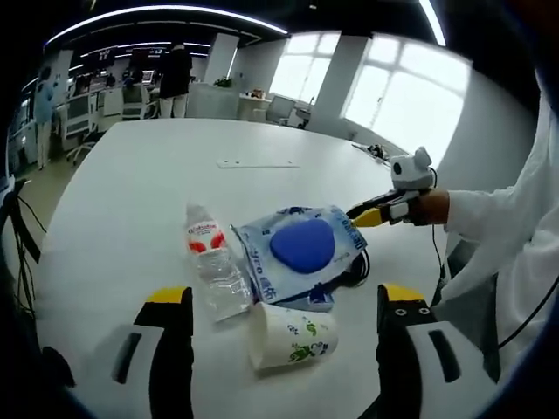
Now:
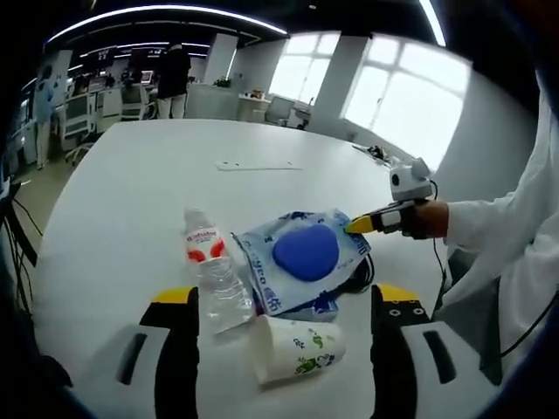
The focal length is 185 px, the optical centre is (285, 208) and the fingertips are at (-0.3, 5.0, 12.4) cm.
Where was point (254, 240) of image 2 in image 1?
[252, 232]
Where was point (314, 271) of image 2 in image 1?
[310, 263]
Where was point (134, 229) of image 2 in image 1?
[136, 223]
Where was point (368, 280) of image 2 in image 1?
[364, 274]
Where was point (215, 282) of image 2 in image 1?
[214, 271]
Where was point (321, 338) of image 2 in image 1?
[315, 326]
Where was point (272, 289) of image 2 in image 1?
[268, 278]
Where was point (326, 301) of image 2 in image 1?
[321, 293]
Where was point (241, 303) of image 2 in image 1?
[239, 293]
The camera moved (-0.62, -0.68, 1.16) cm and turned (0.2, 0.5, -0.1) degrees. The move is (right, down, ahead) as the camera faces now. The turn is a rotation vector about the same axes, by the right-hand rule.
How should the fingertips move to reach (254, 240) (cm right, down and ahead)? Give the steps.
Match in image 1: (252, 232)
Lens distortion: small
With the camera's turn undone = (252, 232) rotated by (-0.2, -0.5, 0.1) degrees = (250, 233)
Shift in y = 233 - 240 = -7 px, too small to triangulate
Estimated depth ≈ 22.0 cm
Right of the camera = (x - centre x) * depth / focal length = (254 - 285) * 22.0 / 185 = -3.7 cm
Down from the camera = (y - centre y) * depth / focal length = (240 - 208) * 22.0 / 185 = 3.8 cm
From the fingertips = (right, down, depth) - fingertips = (-3.7, 3.8, 22.0) - (-0.3, 5.0, 12.4) = (-3.4, -1.2, 9.6) cm
Between the fingers? no
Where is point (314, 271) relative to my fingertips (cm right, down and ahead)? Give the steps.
Match in image 1: (310, 263)
Lens distortion: small
With the camera's turn undone = (310, 263) rotated by (-0.2, -0.5, 0.1) degrees = (308, 264)
Shift in y = 264 - 271 = -7 px, too small to triangulate
Estimated depth ≈ 23.0 cm
Right of the camera ≈ 3.9 cm
Down from the camera ≈ 8.3 cm
From the fingertips = (right, down, depth) - fingertips = (3.9, 8.3, 23.0) - (-0.3, 5.0, 12.4) = (4.2, 3.3, 10.6) cm
Between the fingers? no
